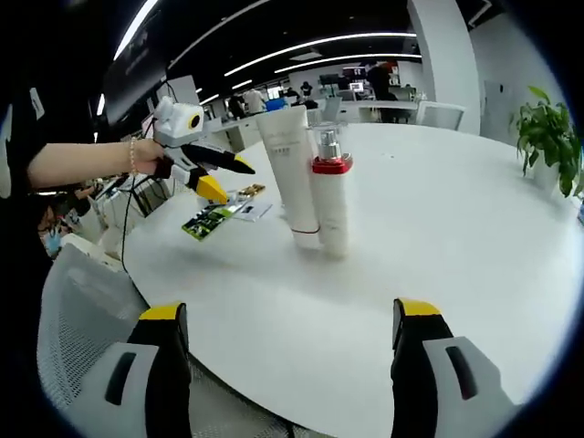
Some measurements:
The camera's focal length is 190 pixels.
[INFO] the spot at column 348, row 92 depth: 123.5 inches
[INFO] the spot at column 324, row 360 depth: 5.8 inches
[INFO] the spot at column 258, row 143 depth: 38.9 inches
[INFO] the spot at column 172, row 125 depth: 8.9 inches
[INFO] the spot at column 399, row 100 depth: 102.7 inches
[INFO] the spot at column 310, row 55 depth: 162.0 inches
